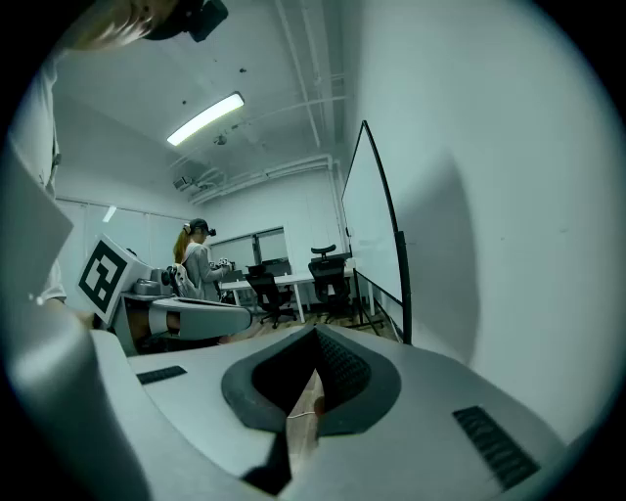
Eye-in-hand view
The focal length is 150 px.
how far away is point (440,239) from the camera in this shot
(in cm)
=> Estimated at 67.8 centimetres.
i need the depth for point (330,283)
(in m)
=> I'd estimate 2.158 metres.
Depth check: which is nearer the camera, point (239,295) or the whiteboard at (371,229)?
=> That's the whiteboard at (371,229).
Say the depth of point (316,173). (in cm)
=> It's about 296.1 centimetres away.
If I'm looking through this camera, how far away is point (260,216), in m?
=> I'd say 3.203 metres.
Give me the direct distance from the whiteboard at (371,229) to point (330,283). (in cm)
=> 142.5 centimetres
